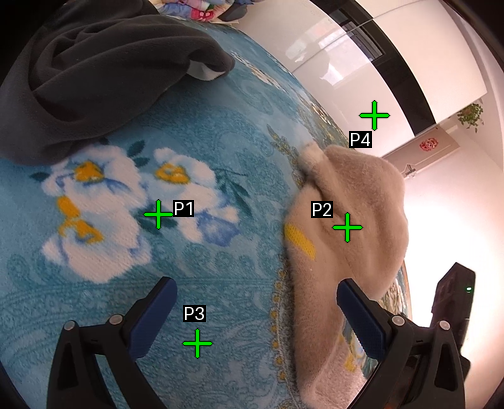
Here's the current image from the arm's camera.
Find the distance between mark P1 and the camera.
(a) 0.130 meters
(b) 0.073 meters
a
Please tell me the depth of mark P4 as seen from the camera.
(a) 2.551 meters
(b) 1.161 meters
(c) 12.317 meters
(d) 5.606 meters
b
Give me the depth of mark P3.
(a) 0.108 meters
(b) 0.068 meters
a
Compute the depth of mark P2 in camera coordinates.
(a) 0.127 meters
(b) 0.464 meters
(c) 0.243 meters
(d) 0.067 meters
c
